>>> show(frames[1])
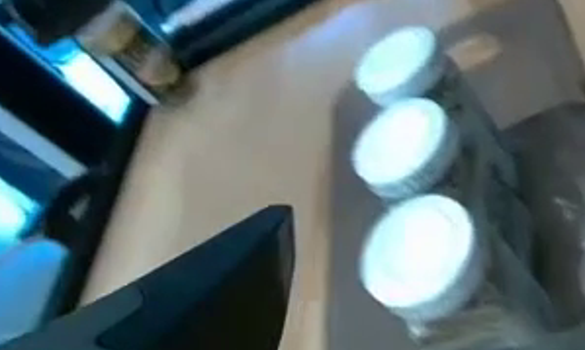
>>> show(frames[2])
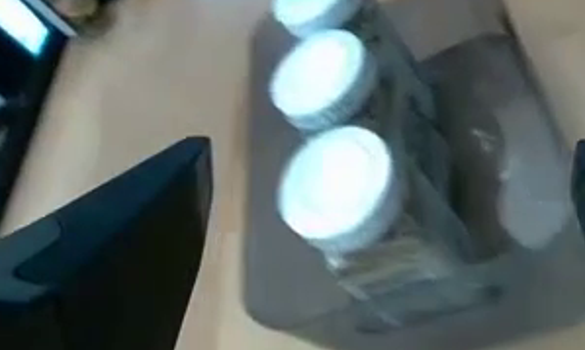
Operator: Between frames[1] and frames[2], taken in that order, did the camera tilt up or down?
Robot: down
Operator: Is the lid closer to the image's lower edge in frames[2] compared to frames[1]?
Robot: no
